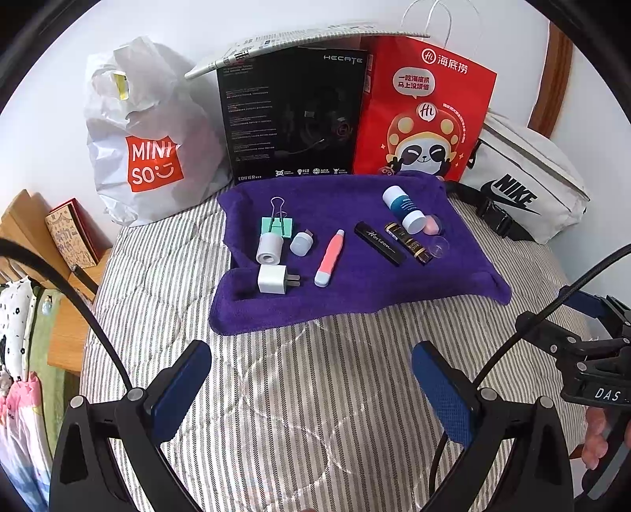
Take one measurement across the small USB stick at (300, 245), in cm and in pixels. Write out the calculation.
True size ≈ 3.3 cm
Endpoints: (295, 254), (309, 232)
Apparent size = √((309 − 295)² + (254 − 232)²) = 26 px
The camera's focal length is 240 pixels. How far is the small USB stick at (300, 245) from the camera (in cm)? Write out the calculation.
Depth = focal length × true size ÷ apparent size = 240 × 3.3 ÷ 26 = 30.5 cm
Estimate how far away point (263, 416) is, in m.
0.201
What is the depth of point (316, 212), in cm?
35.1
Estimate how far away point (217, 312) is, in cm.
24.5
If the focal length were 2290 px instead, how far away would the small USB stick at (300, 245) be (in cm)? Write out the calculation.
Depth = focal length × true size ÷ apparent size = 2290 × 3.3 ÷ 26 = 290.7 cm
